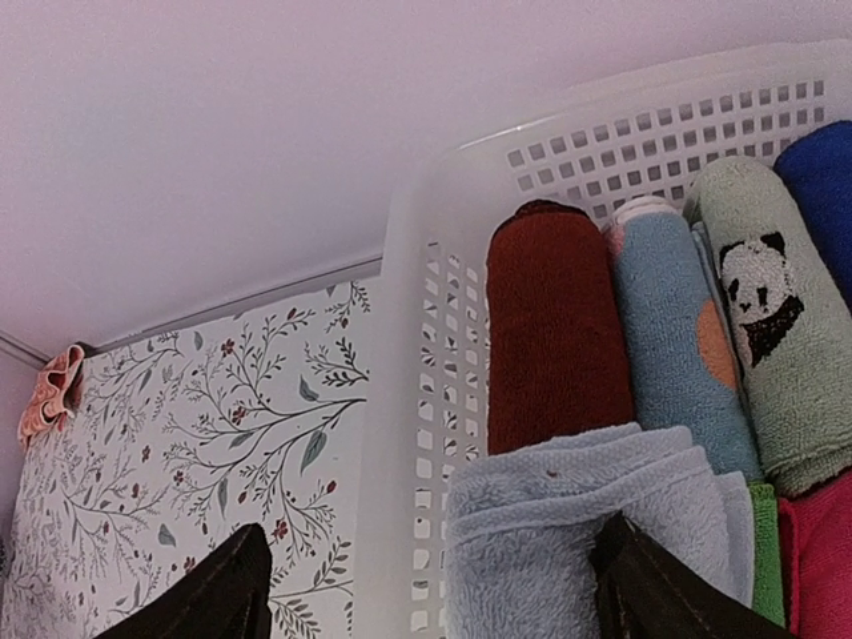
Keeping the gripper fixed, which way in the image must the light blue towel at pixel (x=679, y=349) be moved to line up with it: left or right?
left

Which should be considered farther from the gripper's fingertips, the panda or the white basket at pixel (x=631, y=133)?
white basket

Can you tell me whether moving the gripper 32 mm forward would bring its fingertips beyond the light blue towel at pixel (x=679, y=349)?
No

